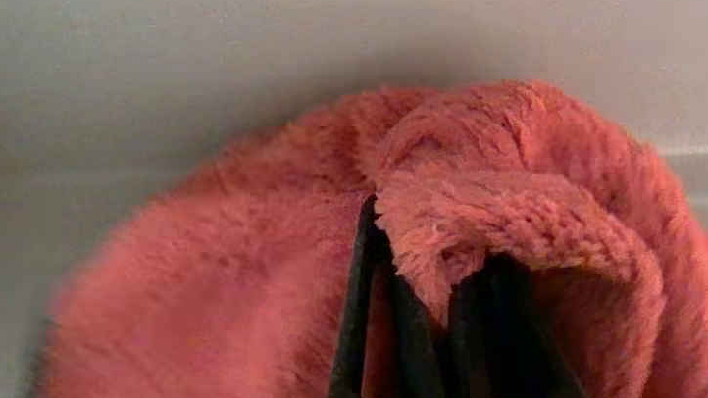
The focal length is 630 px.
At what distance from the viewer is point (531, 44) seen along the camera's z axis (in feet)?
0.471

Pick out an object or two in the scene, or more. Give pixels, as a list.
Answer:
- towel [189, 346]

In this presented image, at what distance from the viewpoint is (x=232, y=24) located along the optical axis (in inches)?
5.71

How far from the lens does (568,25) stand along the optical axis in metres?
0.140

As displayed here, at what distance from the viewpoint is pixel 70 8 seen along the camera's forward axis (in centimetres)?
14.3

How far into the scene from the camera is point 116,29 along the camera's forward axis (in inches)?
5.78

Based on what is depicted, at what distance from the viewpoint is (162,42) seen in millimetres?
149

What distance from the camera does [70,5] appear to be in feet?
0.468

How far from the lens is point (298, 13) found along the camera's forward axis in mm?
141
